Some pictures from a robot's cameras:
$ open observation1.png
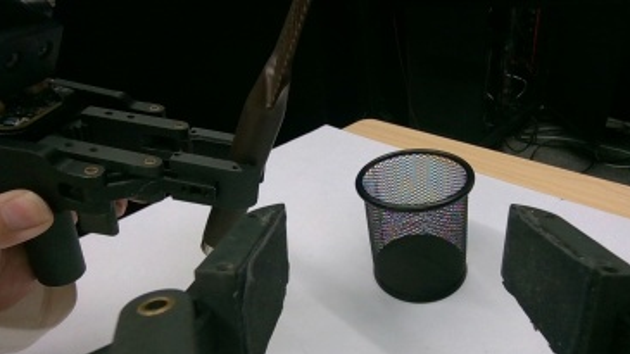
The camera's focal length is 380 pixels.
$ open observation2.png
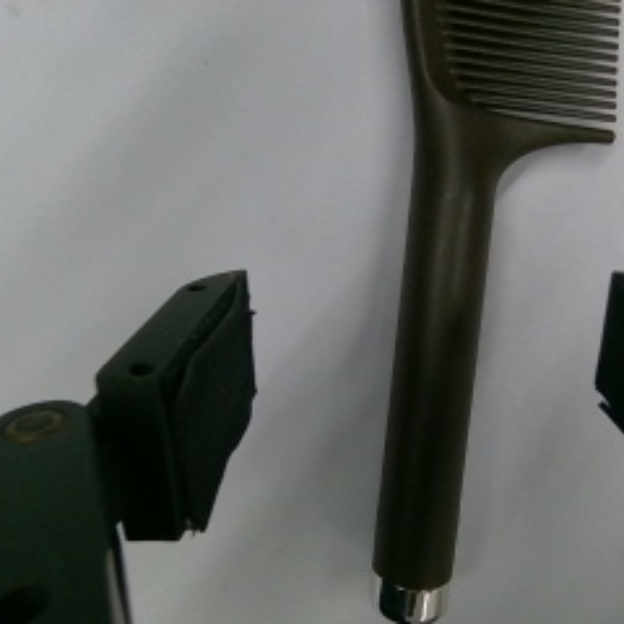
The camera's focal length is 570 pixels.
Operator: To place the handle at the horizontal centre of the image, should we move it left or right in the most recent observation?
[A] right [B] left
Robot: B
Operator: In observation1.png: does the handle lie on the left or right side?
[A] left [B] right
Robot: A
